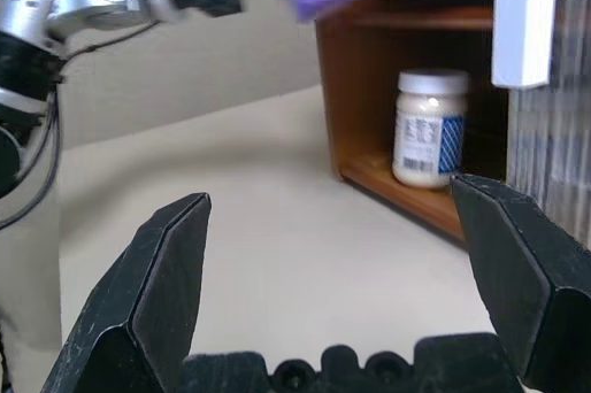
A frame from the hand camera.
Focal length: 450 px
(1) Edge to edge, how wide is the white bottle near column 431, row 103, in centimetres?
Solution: Approximately 5.4 centimetres
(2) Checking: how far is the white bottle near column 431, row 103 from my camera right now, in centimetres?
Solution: Approximately 35.9 centimetres
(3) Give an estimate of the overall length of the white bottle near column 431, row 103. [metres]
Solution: Approximately 0.097 metres
